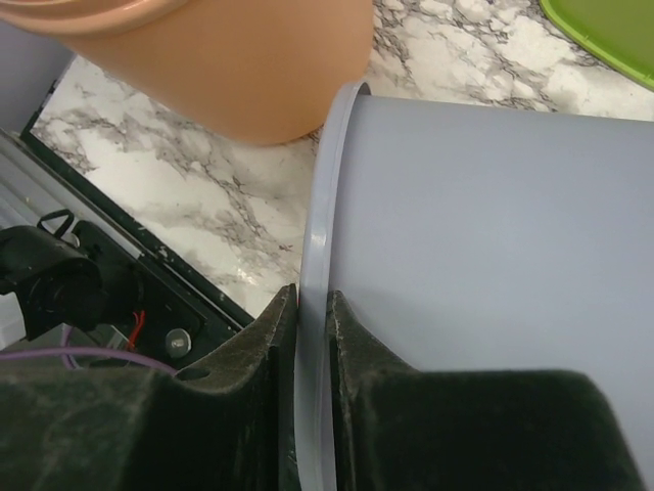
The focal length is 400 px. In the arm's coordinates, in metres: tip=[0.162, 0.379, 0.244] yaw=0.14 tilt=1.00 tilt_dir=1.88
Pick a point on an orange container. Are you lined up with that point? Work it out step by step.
Orange container: at (252, 69)
Spot straight below the gripper: (314, 301)
Offset right in the image ≈ -0.064 m
Offset up in the image ≈ 0.146 m
Image right, in the arm's axes = (cos(yaw), sin(yaw)) = (cos(0.14), sin(0.14)) = (0.990, 0.140)
Image up, in the arm's axes = (-sin(yaw), cos(yaw)) = (-0.140, 0.990)
Move = offset right × image right + offset up × image up = -0.064 × (0.990, 0.140) + 0.146 × (-0.140, 0.990) = (-0.084, 0.136) m
Target = tip + move = (0.162, 0.379) + (-0.084, 0.136) = (0.078, 0.515) m
Length of the move = √((-0.084)² + 0.136²) = 0.160 m
Lined up (within 0.02 m)? 0.160 ≥ 0.02, so no
